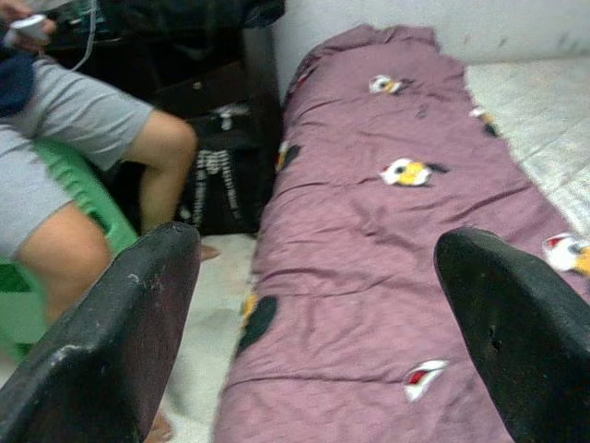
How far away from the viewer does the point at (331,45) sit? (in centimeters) 124.5cm
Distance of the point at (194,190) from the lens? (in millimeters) 1167mm
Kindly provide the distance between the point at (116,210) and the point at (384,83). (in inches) 32.3in
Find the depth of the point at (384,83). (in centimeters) 109.7cm
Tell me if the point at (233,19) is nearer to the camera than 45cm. no
